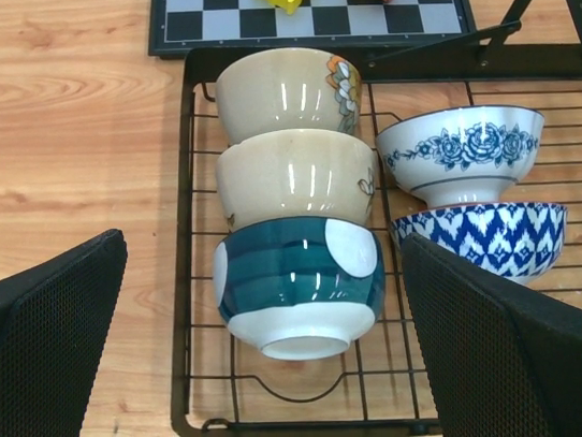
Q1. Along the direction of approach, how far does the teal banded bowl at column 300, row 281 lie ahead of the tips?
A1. 0.043 m.

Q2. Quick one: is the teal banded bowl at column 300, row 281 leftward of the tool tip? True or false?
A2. False.

